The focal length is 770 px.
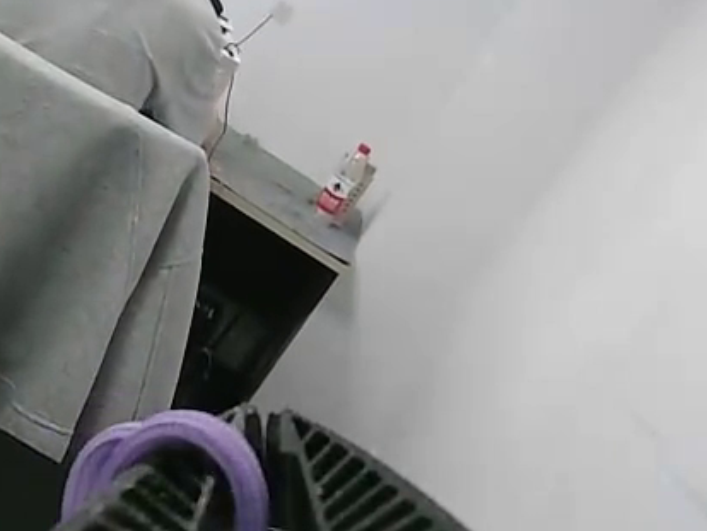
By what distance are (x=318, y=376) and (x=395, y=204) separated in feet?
1.711

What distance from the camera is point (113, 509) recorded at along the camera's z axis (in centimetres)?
9.5

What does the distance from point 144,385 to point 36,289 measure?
144 millimetres

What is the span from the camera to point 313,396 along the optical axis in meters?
2.117

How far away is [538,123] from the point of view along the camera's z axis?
6.209ft

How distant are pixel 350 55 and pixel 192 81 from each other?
1.096 metres

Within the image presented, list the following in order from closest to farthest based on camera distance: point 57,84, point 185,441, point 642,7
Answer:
point 185,441, point 57,84, point 642,7

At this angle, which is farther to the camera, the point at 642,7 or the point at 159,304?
the point at 642,7

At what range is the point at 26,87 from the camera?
68.2cm

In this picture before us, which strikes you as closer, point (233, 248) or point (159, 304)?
point (159, 304)

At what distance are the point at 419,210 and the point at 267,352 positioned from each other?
0.535 meters

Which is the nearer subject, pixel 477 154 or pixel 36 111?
pixel 36 111

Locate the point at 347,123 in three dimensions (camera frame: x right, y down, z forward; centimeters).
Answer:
(-1.6, -37.3, 204.9)

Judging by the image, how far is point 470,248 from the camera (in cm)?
192.6

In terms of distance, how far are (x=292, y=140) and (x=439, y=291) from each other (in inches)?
22.14

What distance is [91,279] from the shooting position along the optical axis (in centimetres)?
74.9

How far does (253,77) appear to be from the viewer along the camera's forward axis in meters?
2.047

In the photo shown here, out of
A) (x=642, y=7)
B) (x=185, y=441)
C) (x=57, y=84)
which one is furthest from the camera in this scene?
(x=642, y=7)

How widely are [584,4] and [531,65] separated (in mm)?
174

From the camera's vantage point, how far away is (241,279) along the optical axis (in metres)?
1.878

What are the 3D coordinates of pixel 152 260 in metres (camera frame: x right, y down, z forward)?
(-0.200, -0.005, 0.761)

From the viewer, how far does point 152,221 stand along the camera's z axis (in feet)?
2.433

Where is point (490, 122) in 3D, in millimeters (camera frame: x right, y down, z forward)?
(336, -351, 1928)
